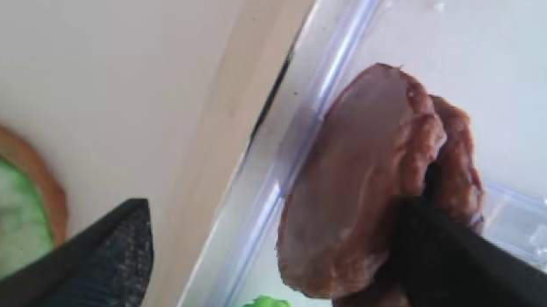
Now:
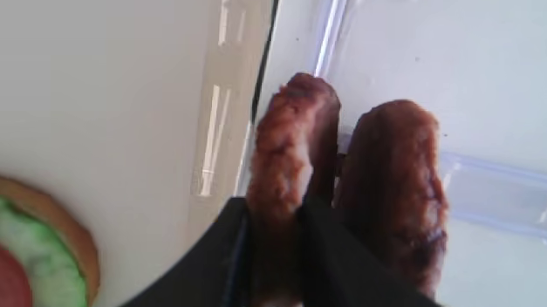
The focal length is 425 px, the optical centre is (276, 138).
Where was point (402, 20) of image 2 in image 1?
[425, 29]
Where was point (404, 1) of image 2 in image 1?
[430, 11]
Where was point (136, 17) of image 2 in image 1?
out of view
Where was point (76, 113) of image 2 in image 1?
[81, 61]
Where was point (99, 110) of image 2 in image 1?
[108, 62]
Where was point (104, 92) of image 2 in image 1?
[117, 44]
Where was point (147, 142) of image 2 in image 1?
[152, 105]
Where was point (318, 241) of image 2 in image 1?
on the gripper
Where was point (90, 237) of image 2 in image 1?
[65, 199]
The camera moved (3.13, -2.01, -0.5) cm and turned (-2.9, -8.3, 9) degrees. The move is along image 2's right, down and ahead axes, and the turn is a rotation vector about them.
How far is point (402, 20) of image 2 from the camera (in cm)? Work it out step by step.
In image 1: (425, 29)
Lens distortion: small
Corrected for the turn = (425, 29) rotated by (2.9, 8.3, -9) degrees = (478, -31)
Parallax in x = 478 - 402 = 76 px
Pixels from centre = 478 - 276 = 202 px
Depth = (focal length * move right - pixels from centre * move ahead) / parallax = (425 * 3.13 - 202 * (-0.5)) / 76 = (1330.25 - (-101)) / 76 = 1431.25 / 76 = 18.8 cm
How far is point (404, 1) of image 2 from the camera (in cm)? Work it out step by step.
In image 1: (430, 11)
Lens distortion: small
Corrected for the turn = (430, 11) rotated by (2.9, 8.3, -9) degrees = (481, -51)
Parallax in x = 481 - 404 = 77 px
Pixels from centre = 481 - 276 = 205 px
Depth = (focal length * move right - pixels from centre * move ahead) / parallax = (425 * 3.13 - 205 * (-0.5)) / 77 = (1330.25 - (-102.5)) / 77 = 1432.75 / 77 = 18.6 cm
